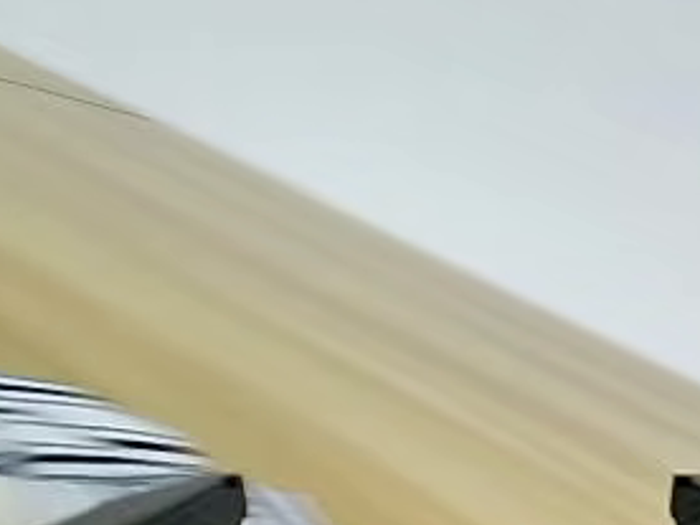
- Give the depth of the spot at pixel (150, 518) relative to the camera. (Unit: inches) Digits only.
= 2.9
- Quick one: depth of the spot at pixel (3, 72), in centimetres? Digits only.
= 83.7
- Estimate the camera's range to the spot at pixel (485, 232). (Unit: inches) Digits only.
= 29.8
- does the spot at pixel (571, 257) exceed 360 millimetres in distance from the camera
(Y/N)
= Y
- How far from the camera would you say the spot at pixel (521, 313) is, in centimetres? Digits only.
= 70.8
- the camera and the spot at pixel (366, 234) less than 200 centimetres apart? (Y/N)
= Y
